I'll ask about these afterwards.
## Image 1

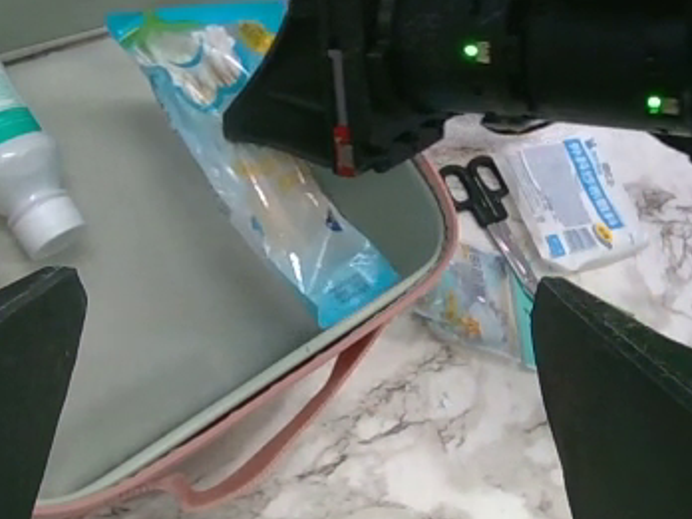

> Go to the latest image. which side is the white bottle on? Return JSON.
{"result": "left"}
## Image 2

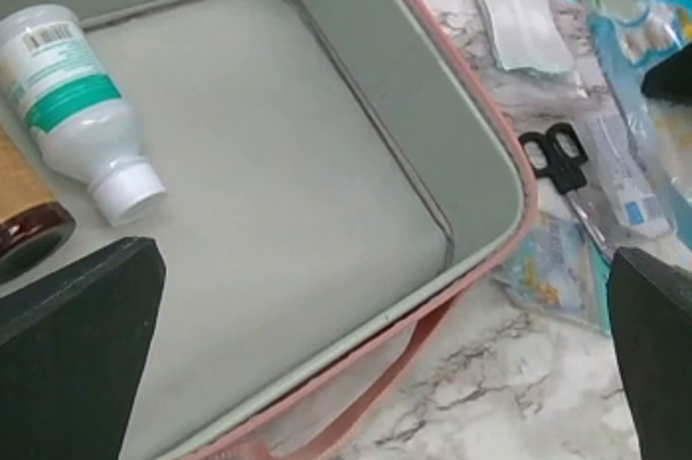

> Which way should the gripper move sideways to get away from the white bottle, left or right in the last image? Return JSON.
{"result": "right"}
